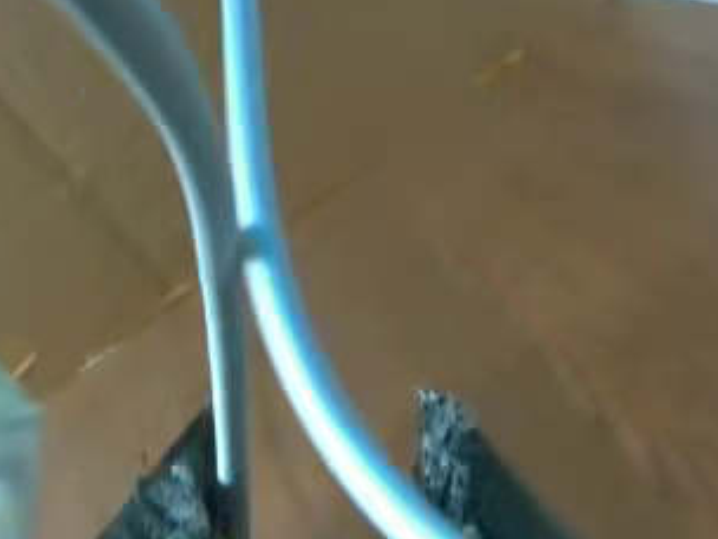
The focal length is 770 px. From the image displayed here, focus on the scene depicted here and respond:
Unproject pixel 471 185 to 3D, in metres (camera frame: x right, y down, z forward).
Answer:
(0.103, -0.079, 0.716)

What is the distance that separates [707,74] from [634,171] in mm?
121

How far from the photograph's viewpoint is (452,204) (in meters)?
0.710

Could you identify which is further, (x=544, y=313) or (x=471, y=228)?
(x=471, y=228)

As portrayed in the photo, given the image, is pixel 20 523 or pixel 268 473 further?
pixel 20 523

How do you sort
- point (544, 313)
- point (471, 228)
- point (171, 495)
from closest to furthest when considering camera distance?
point (171, 495), point (544, 313), point (471, 228)

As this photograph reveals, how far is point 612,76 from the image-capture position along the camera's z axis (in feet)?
2.368

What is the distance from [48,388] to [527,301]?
586 millimetres

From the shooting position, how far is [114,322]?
2.846 ft

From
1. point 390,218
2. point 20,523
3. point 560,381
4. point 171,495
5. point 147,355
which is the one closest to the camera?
point 171,495

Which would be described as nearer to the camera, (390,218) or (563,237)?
(563,237)

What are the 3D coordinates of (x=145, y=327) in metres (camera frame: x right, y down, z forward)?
(-0.244, 0.065, 0.867)

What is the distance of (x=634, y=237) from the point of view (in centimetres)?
55.6

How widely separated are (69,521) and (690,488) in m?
0.513

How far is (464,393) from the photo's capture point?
1.762 feet

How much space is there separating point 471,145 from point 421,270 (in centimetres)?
17.5

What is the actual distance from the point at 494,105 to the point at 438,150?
7.7 cm

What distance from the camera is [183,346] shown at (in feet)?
2.589

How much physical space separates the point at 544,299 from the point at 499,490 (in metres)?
0.495

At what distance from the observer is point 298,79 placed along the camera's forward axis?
79.7 centimetres

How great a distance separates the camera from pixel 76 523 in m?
0.668

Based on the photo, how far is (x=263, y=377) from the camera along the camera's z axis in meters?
0.675

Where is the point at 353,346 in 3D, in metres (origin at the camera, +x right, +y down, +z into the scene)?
(-0.006, 0.062, 0.640)
